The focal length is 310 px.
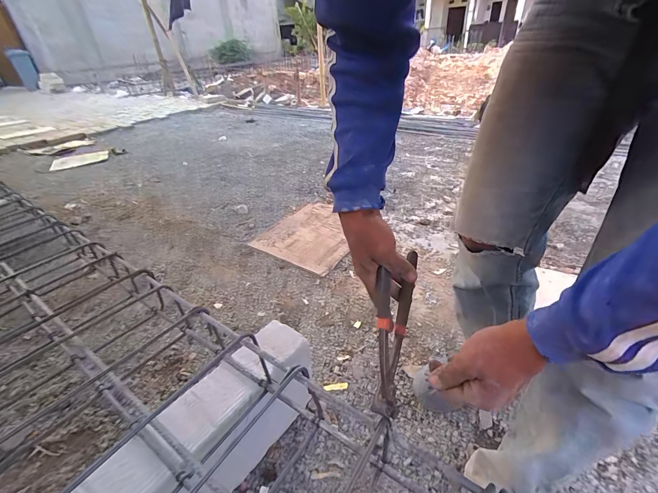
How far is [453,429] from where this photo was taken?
0.65 metres

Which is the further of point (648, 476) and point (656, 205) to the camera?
point (648, 476)

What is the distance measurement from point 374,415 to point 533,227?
1.665ft

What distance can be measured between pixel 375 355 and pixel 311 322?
220mm

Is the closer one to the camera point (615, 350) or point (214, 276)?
point (615, 350)

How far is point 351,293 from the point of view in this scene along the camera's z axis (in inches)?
40.77

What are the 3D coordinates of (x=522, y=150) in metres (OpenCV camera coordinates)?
(0.259, -0.129, 0.414)

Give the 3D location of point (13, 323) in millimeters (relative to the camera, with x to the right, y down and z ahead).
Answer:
(-931, 226, 913)

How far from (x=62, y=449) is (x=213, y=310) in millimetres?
455

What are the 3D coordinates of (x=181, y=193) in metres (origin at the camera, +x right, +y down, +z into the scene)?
(-0.905, -0.325, 1.894)

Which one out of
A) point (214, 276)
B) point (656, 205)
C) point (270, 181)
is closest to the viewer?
point (656, 205)

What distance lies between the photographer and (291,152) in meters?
2.59

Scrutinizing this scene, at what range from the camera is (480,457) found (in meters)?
0.49

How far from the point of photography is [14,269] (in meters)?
0.78

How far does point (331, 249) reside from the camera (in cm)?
122.7

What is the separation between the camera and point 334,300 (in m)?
1.01

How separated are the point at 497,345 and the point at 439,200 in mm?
1376

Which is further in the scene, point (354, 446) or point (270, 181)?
point (270, 181)

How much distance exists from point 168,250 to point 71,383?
0.65m

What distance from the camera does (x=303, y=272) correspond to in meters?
1.14

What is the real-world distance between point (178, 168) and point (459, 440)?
98.16 inches

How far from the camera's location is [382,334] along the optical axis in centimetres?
36.9

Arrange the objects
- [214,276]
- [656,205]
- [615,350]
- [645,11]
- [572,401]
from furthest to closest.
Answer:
[214,276], [572,401], [656,205], [645,11], [615,350]
